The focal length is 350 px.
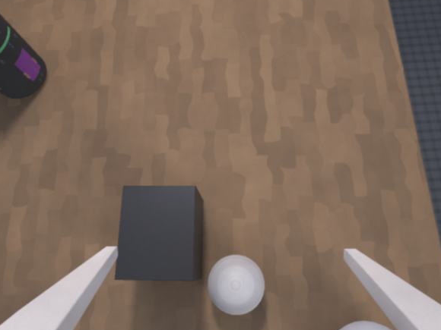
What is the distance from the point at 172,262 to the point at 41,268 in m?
0.14

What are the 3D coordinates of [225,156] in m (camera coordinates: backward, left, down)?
(-0.320, -0.004, -0.008)

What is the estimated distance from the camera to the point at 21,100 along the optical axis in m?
0.35

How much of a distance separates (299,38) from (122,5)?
0.19 meters

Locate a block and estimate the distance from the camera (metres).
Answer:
[160,233], 0.246 metres

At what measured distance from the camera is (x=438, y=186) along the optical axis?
3.803ft

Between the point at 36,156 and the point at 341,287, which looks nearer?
the point at 341,287

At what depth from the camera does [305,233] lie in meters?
0.30

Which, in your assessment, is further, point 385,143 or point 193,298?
point 385,143

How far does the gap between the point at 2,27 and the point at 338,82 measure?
0.30m

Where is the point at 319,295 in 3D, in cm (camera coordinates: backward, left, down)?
(-28.3, -7.9, 10.4)

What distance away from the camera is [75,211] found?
12.33 inches

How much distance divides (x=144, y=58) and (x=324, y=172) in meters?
0.21

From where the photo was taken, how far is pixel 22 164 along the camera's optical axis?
329mm

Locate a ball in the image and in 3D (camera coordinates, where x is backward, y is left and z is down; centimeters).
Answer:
(236, 285), at (-24.8, -1.1, 8.4)

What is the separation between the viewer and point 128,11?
0.37 m

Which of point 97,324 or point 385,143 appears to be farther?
point 385,143

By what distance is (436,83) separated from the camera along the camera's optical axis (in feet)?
4.15

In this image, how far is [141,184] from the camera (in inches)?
12.48

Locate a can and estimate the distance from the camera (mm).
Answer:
[3, 53], 292 mm
